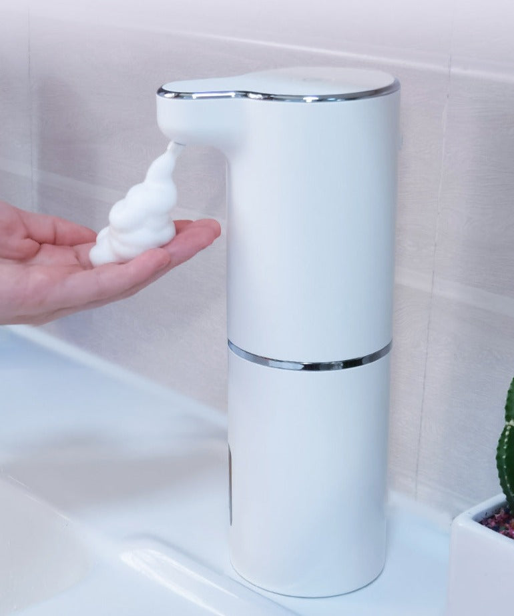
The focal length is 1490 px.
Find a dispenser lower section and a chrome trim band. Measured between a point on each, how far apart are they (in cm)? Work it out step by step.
Dispenser lower section: pixel (308, 475), depth ≈ 59.1 cm
Chrome trim band: pixel (283, 97), depth ≈ 54.5 cm
Gap in the image plane ≈ 14.3 cm
Depth gap = 59.1 - 54.5 = 4.6 cm
Total distance = √(gap in the image plane² + depth gap²) = √(14.3² + 4.6²) = 15.0 cm
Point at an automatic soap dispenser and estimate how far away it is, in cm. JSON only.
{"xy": [305, 315], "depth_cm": 56.8}
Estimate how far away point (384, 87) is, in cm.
55.4
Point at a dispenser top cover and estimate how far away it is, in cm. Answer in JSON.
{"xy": [290, 85], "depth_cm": 56.0}
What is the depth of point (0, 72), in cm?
83.1
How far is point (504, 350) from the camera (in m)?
0.623
